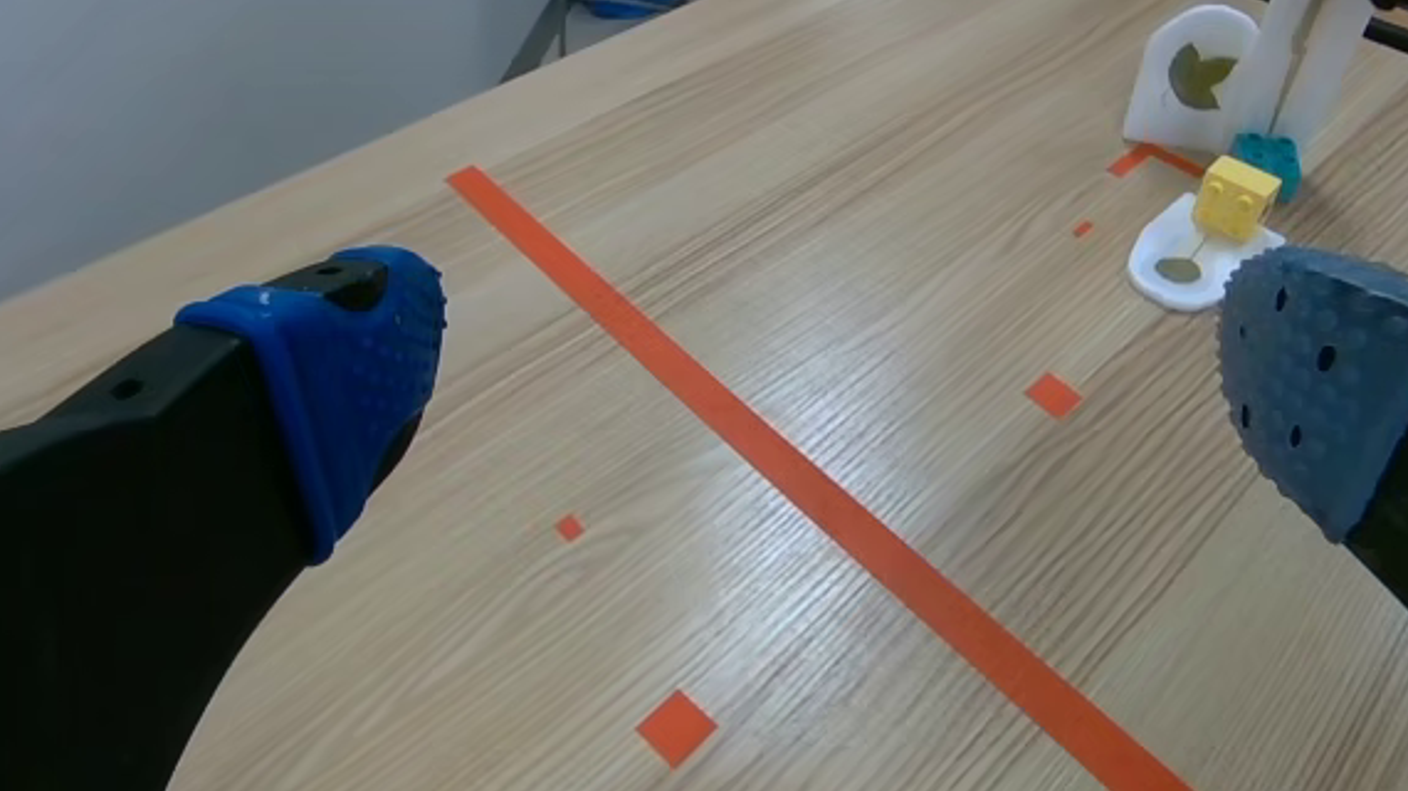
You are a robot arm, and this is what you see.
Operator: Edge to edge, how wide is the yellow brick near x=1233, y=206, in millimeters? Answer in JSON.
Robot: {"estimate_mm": 33}
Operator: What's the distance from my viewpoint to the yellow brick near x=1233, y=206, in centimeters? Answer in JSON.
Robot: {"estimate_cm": 49}
